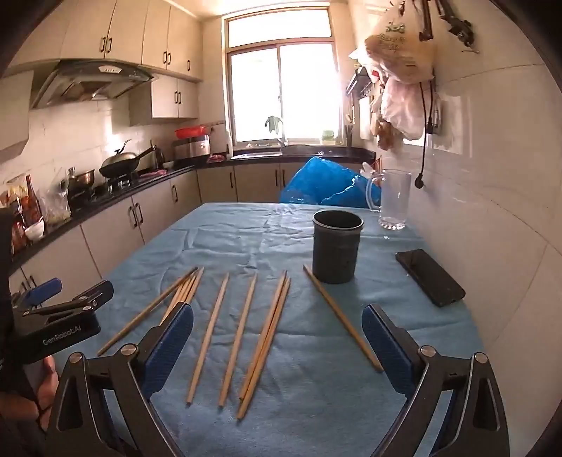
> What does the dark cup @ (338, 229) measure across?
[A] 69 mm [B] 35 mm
A
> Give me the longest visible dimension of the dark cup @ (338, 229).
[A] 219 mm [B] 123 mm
B
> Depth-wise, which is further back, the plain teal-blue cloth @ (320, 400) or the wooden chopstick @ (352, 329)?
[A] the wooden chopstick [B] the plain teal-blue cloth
A
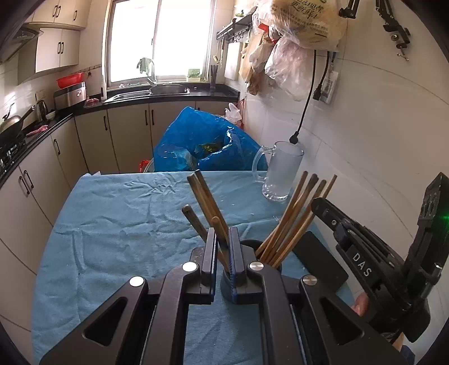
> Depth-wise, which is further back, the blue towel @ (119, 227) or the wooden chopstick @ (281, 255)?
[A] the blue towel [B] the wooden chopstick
A
